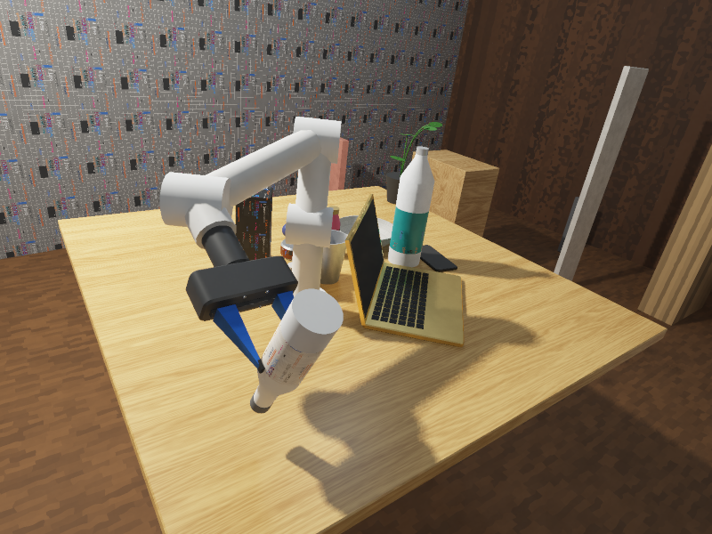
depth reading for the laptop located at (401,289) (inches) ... 43.4
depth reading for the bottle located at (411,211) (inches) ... 46.0
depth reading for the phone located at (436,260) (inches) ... 50.5
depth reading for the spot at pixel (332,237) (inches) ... 44.5
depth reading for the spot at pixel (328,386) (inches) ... 31.2
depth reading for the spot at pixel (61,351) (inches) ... 86.0
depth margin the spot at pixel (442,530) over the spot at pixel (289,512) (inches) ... 39.7
